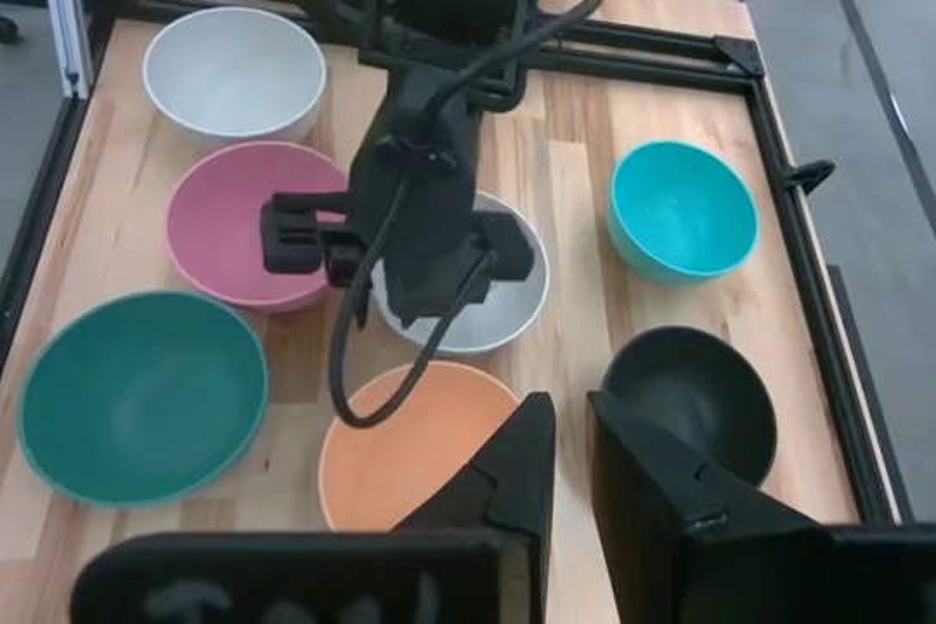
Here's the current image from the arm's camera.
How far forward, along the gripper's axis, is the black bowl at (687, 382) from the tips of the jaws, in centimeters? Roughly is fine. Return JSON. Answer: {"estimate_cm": 36}
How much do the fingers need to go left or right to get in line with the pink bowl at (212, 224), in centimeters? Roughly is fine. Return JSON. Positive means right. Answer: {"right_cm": -26}
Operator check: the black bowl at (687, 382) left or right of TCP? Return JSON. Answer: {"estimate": "right"}
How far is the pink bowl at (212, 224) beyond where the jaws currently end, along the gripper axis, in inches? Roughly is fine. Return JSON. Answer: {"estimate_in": 14}
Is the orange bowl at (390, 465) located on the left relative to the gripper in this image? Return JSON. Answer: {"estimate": true}
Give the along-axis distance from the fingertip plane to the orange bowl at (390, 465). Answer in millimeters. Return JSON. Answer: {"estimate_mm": 272}
